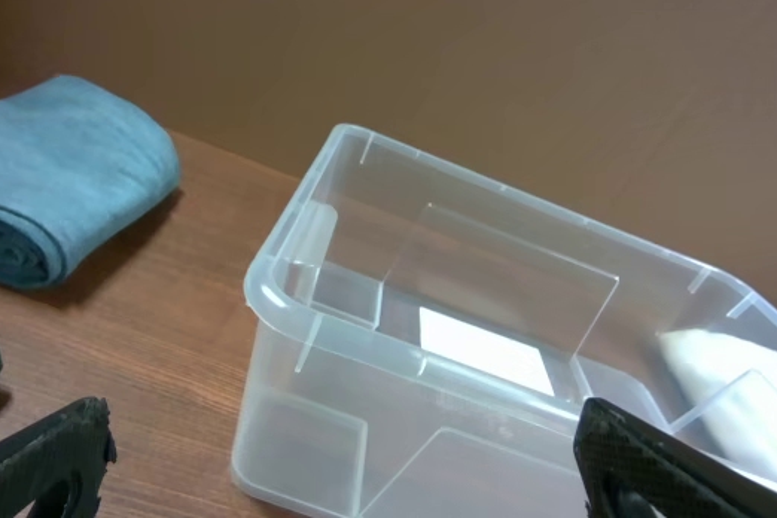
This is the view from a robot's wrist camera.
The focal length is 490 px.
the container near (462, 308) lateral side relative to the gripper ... Right.
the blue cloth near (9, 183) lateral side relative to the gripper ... Left.
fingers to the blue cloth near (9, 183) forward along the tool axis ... 23.5 cm.
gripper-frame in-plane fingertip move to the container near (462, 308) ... Right: 10.9 cm, down: 18.5 cm.
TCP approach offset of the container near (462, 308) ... 32.6 cm.
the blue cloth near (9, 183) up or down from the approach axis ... Down.
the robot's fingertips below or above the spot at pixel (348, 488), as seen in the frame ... Above.
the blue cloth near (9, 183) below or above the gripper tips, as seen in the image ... Above.
